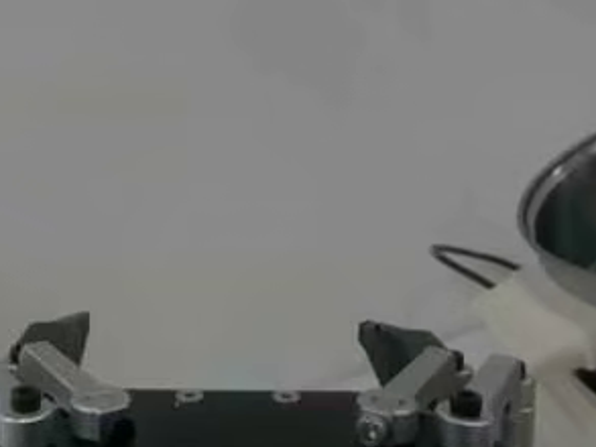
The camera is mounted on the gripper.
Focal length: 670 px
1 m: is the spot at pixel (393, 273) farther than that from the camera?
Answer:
No.
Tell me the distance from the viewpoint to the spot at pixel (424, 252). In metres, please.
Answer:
0.712 m.
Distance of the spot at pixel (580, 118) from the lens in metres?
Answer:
0.688 m.
